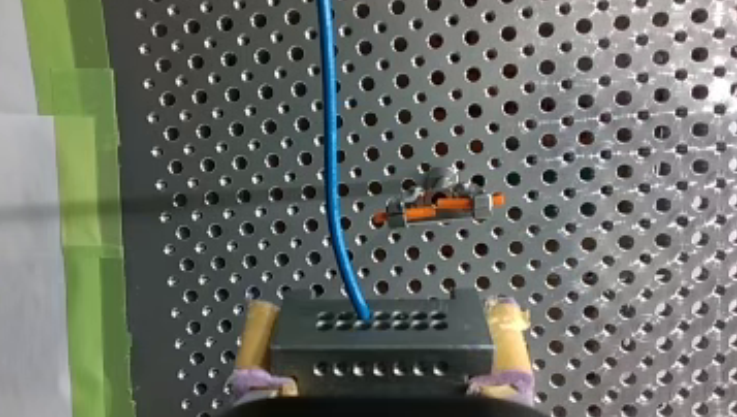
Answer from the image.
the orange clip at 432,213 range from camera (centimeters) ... 19.9
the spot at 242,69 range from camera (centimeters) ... 35.4
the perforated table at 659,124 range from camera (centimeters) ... 33.0
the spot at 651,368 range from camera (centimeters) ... 34.0
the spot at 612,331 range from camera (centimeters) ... 34.3
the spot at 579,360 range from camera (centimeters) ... 34.5
